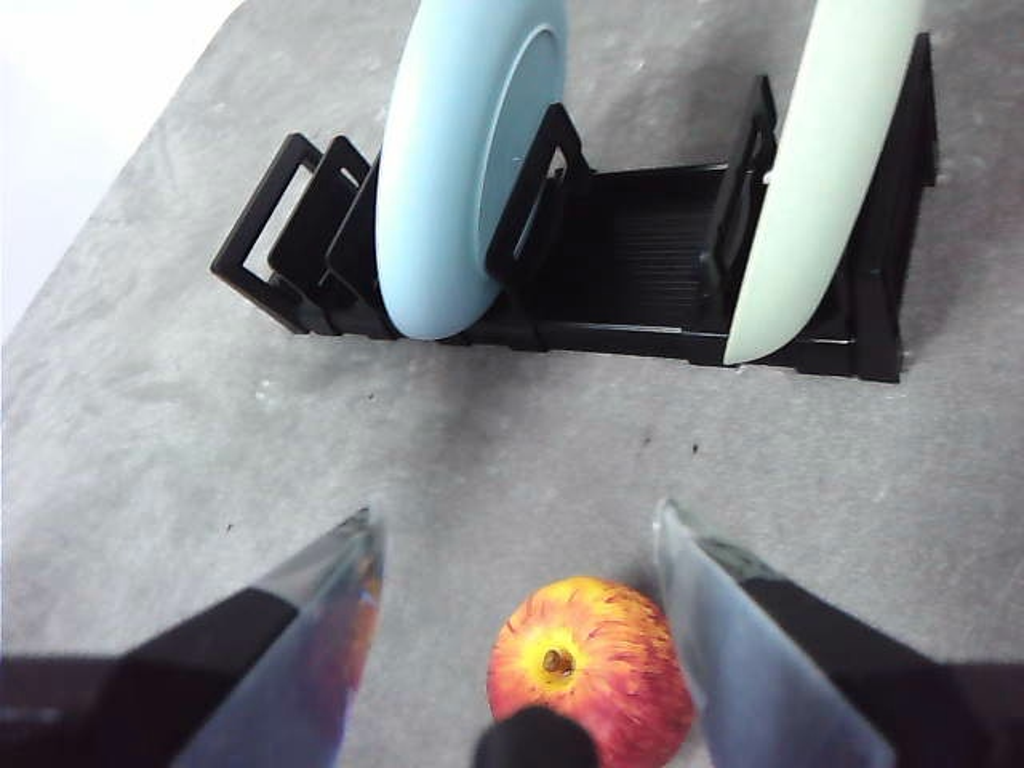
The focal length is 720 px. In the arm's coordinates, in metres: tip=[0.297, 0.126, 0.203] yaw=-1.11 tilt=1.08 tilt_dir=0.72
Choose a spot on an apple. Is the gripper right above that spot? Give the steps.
Apple: pixel (591, 663)
Going straight down, the gripper lands at: (739, 730)
Offset right in the image ≈ -0.034 m
Offset up in the image ≈ 0.012 m
Image right, in the arm's axes = (cos(yaw), sin(yaw)) = (cos(-1.11), sin(-1.11)) = (0.445, -0.896)
Image up, in the arm's axes = (-sin(yaw), cos(yaw)) = (0.896, 0.445)
Move = offset right · image right + offset up · image up = -0.034 · (0.445, -0.896) + 0.012 · (0.896, 0.445) = (-0.004, 0.036) m
New position = tip + move = (0.297, 0.126) + (-0.004, 0.036) = (0.293, 0.162) m
Length of the move = √((-0.004)² + 0.036²) = 0.036 m
Lined up (within 0.02 m)? 0.036 ≥ 0.02, so no
